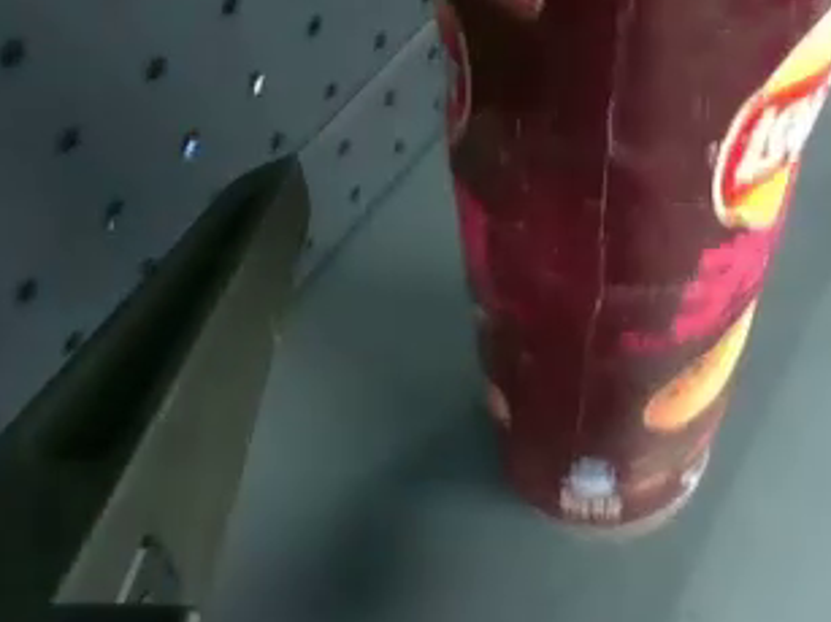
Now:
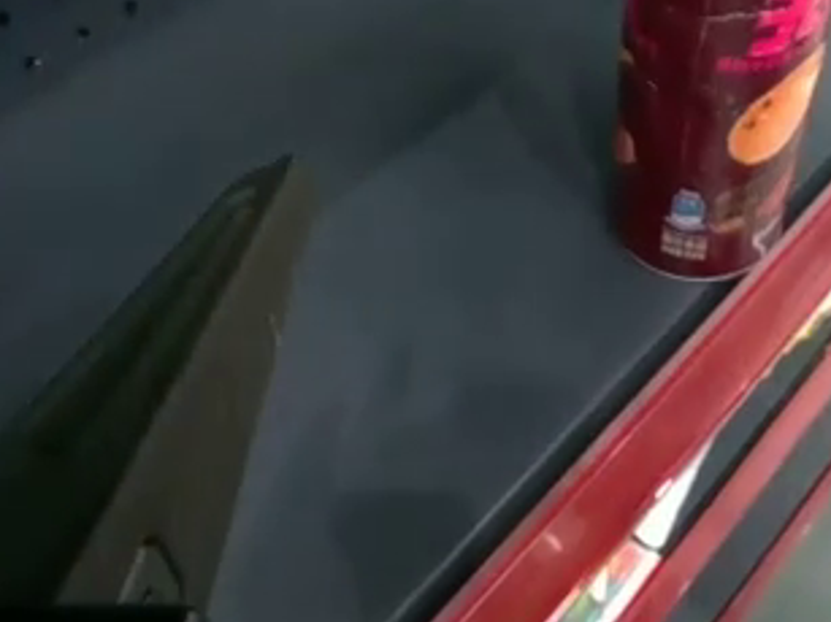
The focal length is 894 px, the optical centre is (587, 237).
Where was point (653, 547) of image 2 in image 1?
out of view
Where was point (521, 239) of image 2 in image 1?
out of view
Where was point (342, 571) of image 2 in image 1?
out of view
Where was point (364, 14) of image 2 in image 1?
[468, 433]
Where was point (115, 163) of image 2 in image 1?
out of view
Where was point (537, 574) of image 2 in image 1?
out of view
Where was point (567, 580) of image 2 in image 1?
out of view
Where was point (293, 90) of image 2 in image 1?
out of view
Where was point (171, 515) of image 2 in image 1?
on the gripper
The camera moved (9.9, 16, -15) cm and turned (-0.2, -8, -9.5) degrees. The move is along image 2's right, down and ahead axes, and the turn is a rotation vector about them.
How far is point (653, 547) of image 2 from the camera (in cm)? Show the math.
Match in image 1: out of view, so can't triangulate
Depth ~ 66.7 cm
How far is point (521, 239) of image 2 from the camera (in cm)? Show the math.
Match in image 1: out of view, so can't triangulate
Depth ~ 34.2 cm
